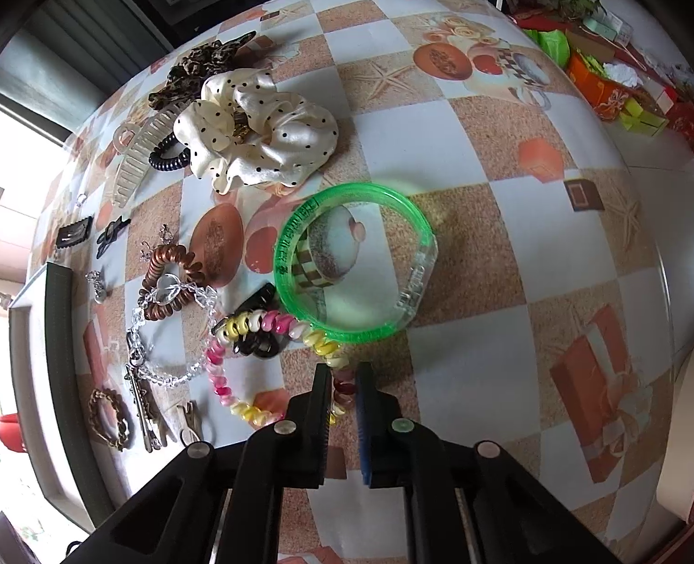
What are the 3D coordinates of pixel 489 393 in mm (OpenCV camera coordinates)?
(67, 51, 113)

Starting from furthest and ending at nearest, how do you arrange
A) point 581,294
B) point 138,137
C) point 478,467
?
point 138,137 > point 581,294 > point 478,467

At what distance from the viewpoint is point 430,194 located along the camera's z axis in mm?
136

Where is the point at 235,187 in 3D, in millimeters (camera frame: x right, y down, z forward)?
(-64, -55, 148)

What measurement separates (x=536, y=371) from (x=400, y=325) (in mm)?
74

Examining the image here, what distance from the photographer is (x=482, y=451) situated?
6.1 cm

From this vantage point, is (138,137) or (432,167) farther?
(138,137)

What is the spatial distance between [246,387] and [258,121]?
5.77 inches

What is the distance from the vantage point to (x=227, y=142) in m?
0.126

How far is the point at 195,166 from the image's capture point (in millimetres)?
123

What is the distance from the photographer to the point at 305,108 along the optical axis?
138 mm

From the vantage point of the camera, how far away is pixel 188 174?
0.569 ft

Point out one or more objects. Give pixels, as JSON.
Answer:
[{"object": "pink-yellow-white spiral hair tie", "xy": [238, 328]}, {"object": "green bangle", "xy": [352, 263]}]

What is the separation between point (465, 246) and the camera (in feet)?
0.421

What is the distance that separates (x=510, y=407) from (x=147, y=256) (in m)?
0.243

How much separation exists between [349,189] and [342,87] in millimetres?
95

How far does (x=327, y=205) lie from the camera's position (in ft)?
0.462

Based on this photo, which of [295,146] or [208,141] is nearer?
[208,141]
